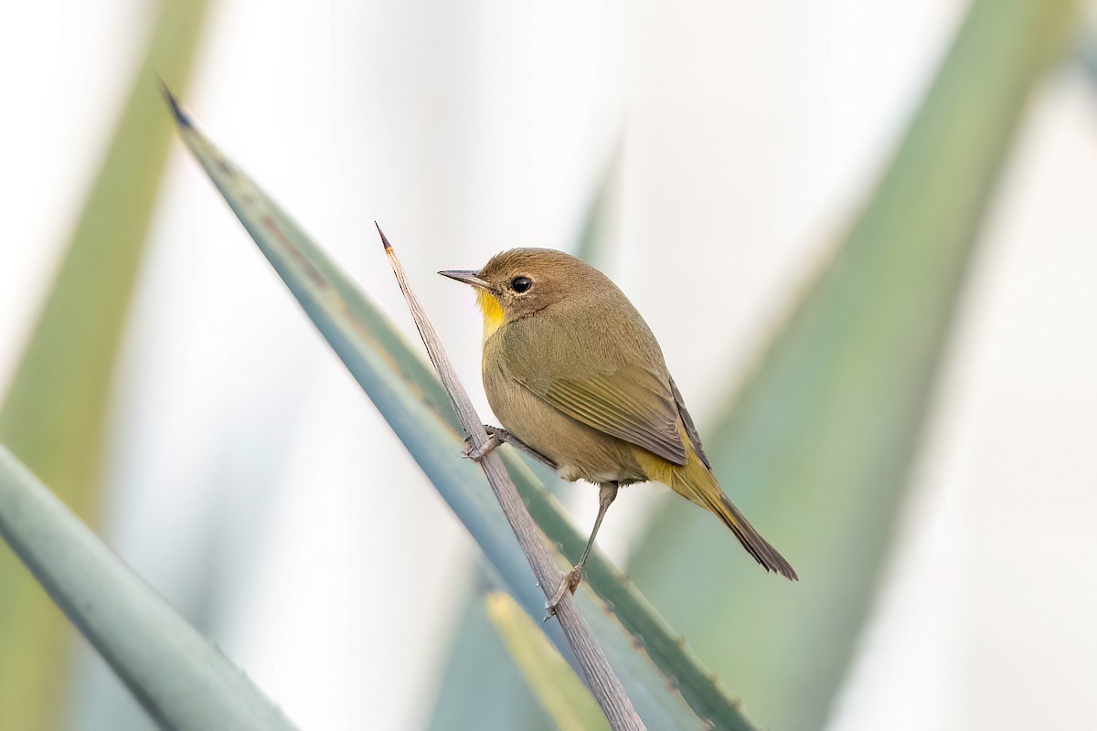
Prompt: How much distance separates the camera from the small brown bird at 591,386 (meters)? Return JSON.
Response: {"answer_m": 0.439}

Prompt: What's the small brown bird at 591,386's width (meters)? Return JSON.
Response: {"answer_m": 0.057}

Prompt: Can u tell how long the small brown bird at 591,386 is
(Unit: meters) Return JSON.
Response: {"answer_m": 0.116}

